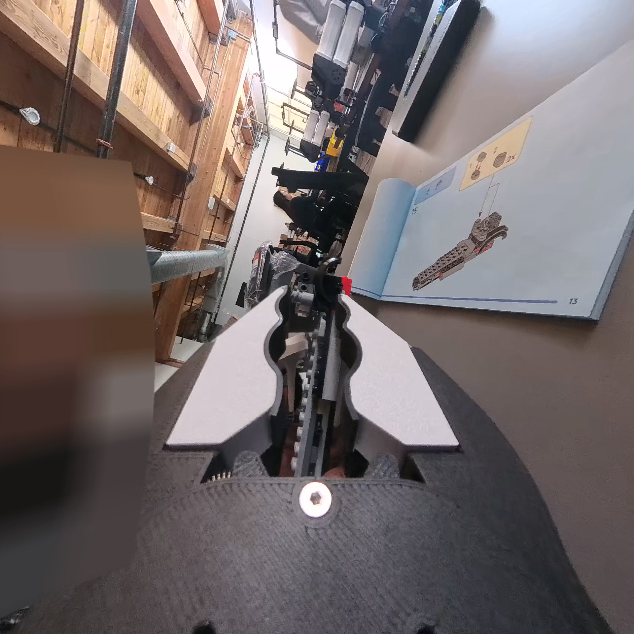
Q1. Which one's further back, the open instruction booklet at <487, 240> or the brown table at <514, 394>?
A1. The open instruction booklet.

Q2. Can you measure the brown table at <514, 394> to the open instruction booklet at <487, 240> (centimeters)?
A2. 9.4 centimeters.

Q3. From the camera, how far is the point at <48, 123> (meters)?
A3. 2.552 meters.

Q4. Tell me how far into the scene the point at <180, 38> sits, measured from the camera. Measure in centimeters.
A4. 358.6 centimeters.

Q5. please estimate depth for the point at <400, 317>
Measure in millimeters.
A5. 241 millimeters.

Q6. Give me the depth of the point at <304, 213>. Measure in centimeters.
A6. 329.3 centimeters.

